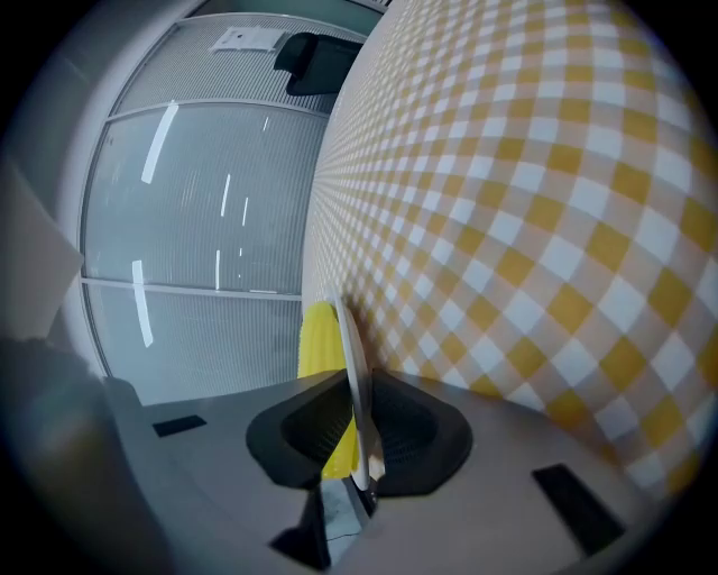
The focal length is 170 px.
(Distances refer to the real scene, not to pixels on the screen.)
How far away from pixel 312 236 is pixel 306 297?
192mm

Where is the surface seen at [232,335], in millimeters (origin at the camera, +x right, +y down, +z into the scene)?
(-735, 283, 831)

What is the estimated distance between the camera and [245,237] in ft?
2.501

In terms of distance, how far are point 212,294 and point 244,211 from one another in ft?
1.547

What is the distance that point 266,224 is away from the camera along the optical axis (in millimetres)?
790

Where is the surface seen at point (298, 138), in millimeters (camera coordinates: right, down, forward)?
(-335, -812, 732)

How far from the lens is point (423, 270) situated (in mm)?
86

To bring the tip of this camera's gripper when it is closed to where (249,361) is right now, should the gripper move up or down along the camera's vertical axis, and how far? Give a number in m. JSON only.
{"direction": "down", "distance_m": 0.410}

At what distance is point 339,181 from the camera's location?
0.259 meters

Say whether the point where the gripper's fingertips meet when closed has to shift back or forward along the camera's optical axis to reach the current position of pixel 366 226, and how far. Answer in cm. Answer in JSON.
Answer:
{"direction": "forward", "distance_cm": 4.5}

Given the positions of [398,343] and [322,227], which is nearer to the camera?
[398,343]

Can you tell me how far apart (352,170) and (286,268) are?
0.791 metres

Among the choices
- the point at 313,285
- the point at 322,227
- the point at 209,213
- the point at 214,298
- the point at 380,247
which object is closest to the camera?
the point at 380,247

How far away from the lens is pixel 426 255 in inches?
3.31

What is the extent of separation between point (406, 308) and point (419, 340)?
0.020 meters

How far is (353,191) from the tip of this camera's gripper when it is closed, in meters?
0.186

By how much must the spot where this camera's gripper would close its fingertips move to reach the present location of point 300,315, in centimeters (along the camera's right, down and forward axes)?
(-34.7, 11.7, 86.2)

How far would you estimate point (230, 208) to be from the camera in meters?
0.697

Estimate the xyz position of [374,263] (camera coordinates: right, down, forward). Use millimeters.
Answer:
(11, -19, 136)

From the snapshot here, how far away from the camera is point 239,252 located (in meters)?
0.767

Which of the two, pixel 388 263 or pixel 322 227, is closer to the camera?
pixel 388 263

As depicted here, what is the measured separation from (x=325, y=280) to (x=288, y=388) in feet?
0.726

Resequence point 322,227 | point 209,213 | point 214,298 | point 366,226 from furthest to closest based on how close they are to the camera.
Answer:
point 214,298
point 209,213
point 322,227
point 366,226

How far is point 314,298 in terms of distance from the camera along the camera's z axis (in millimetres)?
375

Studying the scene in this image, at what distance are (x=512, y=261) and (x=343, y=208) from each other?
0.705ft

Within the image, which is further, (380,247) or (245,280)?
(245,280)

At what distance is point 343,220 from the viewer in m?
0.218
